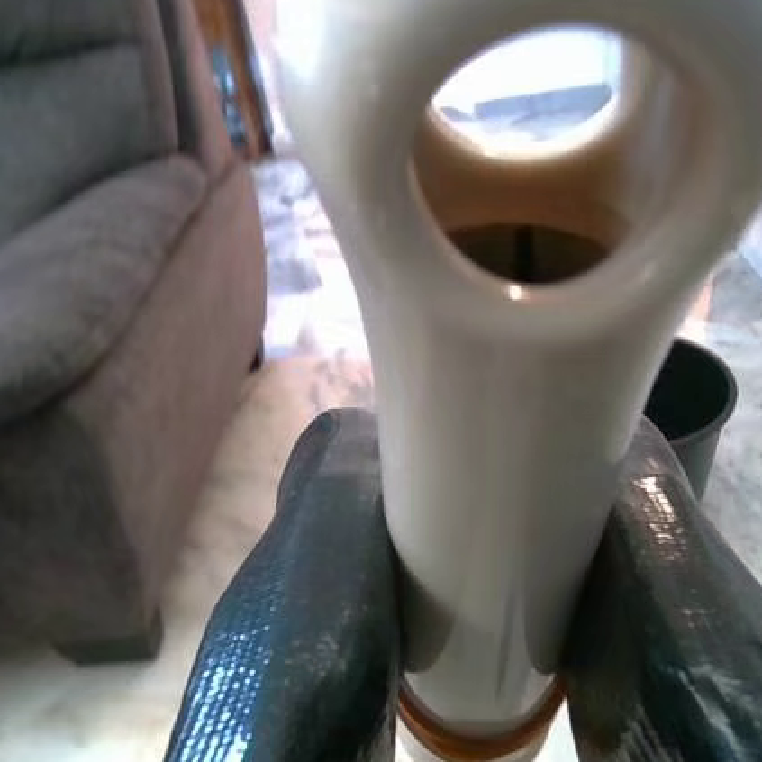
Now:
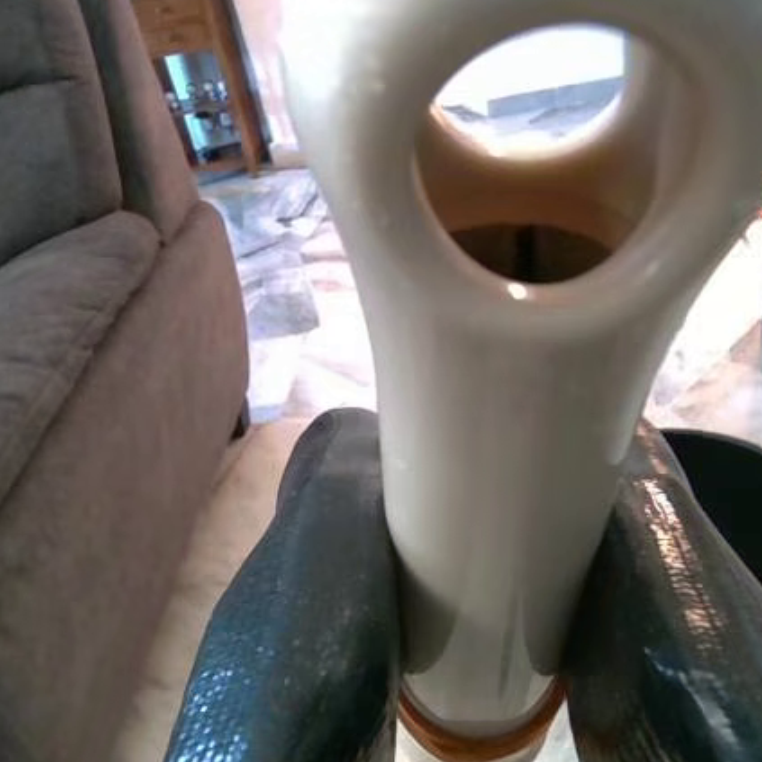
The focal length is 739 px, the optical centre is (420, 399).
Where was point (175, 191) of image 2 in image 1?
[217, 145]
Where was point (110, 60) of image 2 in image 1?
[173, 32]
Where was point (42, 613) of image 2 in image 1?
[135, 434]
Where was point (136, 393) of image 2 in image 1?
[193, 294]
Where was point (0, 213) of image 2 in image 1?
[85, 148]
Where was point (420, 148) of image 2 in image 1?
on the gripper
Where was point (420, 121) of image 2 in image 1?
on the gripper
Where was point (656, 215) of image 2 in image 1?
on the gripper
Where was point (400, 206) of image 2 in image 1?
on the gripper
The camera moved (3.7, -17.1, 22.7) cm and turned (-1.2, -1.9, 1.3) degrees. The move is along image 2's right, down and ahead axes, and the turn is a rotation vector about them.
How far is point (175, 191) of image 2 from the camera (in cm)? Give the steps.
Match in image 1: (217, 145)
Lens distortion: small
With the camera's turn undone = (217, 145) rotated by (1.2, 1.9, -1.3) degrees = (236, 134)
Parallax in x = 236 - 175 = 61 px
Pixels from centre = 236 - 420 = -184 px
Depth = (focal length × move right - pixels from centre × move ahead) / parallax = (739 × 3.7 - (-184) × 22.7) / 61 = (2734.3 - (-4176.8)) / 61 = 6911.1 / 61 = 113.3 cm
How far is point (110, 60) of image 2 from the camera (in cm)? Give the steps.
Match in image 1: (173, 32)
Lens distortion: small
With the camera's turn undone = (173, 32) rotated by (1.2, 1.9, -1.3) degrees = (189, 22)
Parallax in x = 189 - 110 = 79 px
Pixels from centre = 189 - 420 = -231 px
Depth = (focal length × move right - pixels from centre × move ahead) / parallax = (739 × 3.7 - (-231) × 22.7) / 79 = (2734.3 - (-5243.7)) / 79 = 7978 / 79 = 101.0 cm
